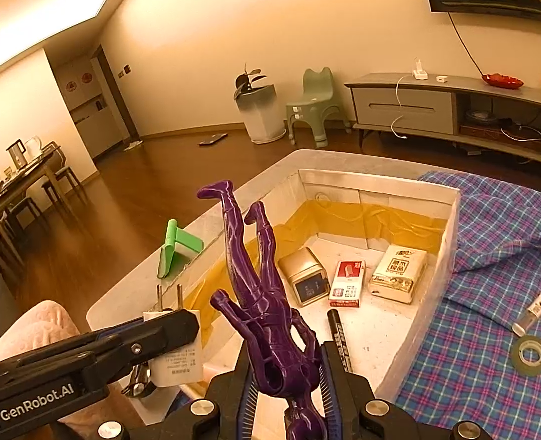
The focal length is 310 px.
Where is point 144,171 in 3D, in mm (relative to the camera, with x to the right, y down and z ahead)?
(-1374, -566, 3159)

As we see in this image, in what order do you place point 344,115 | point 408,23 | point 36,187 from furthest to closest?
1. point 36,187
2. point 344,115
3. point 408,23

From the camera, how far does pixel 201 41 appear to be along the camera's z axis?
8.831 ft

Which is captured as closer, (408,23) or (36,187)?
(408,23)

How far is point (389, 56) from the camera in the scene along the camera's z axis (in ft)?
5.459

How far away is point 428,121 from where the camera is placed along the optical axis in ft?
4.682

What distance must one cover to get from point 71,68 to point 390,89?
552.7cm

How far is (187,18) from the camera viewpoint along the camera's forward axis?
2.607 m

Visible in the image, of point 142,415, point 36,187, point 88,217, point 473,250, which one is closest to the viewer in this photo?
point 142,415

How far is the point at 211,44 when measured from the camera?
8.662ft

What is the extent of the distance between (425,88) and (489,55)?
49.9cm

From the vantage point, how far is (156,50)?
326.7cm

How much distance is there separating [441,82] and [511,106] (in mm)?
444

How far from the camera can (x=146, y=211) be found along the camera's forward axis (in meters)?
2.195

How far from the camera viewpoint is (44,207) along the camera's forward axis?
346.1 cm

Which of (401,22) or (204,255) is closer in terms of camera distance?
(204,255)

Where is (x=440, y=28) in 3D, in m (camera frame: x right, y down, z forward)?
(0.921, -1.147, 1.313)

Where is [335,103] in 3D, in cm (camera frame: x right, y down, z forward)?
(44.3, -84.7, 205.9)

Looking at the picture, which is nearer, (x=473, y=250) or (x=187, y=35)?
(x=473, y=250)

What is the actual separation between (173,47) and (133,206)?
1975 millimetres

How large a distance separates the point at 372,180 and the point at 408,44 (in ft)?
5.610

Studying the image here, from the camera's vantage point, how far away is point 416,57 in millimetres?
1531

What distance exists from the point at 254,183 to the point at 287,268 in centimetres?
40.8
